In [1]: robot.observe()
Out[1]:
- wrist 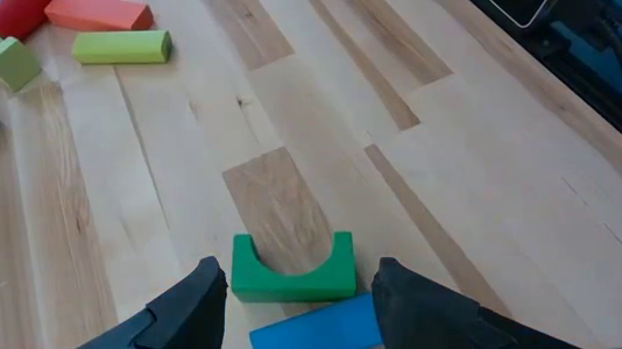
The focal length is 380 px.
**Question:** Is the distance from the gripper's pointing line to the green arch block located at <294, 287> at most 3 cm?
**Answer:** no

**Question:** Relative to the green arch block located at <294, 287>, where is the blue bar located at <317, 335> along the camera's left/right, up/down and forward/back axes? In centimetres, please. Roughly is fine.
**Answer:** right 1 cm, down 2 cm, forward 0 cm

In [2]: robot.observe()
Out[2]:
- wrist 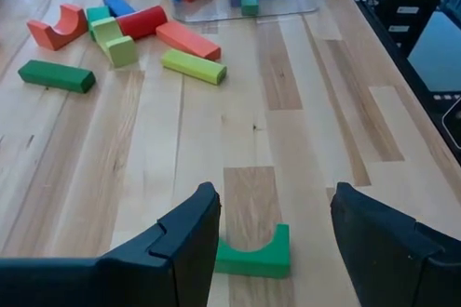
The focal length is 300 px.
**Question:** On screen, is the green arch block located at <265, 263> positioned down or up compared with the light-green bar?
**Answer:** down

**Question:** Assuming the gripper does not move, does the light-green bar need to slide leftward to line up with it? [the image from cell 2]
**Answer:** no

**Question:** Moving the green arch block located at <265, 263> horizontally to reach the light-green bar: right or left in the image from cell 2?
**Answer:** left

